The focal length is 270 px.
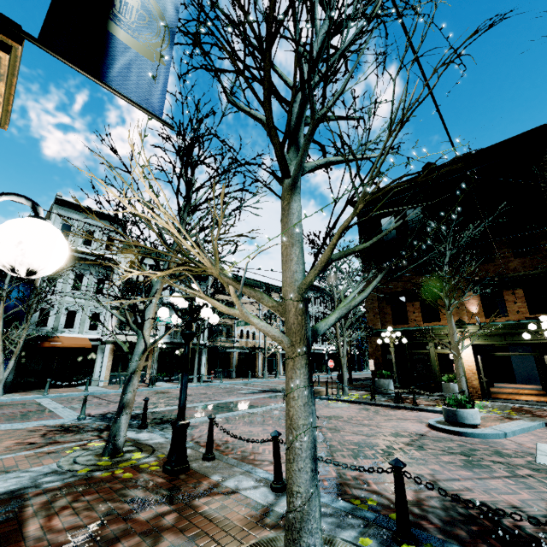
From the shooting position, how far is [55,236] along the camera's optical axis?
55.6 inches

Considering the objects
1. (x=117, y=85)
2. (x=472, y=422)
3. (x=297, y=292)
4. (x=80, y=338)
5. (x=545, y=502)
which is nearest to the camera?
(x=117, y=85)

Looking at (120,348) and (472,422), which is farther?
(120,348)

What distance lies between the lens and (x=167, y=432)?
8422mm

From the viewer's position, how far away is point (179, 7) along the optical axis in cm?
254

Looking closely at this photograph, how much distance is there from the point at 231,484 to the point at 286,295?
3.84 meters

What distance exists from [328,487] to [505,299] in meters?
15.0

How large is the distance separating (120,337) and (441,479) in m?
24.2

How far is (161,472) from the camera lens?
5.25 m

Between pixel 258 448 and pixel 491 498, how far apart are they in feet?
15.7

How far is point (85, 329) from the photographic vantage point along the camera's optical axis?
21.5 meters

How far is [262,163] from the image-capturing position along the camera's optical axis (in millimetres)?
5230

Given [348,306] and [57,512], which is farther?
[57,512]

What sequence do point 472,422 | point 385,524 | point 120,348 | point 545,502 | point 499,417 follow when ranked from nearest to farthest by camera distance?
point 385,524 → point 545,502 → point 472,422 → point 499,417 → point 120,348

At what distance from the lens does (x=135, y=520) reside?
370cm

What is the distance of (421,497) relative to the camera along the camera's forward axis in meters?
4.58

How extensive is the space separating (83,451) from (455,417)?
34.5 ft

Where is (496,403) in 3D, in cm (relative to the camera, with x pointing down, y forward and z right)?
(639, 1341, 1092)

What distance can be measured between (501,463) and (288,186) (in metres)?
7.71

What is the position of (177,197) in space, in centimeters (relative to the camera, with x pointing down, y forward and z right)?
(-228, 825, -290)

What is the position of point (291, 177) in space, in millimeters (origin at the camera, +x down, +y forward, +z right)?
(-1223, 3479, 234)

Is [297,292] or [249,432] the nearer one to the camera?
[297,292]

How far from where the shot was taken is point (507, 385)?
75.2ft
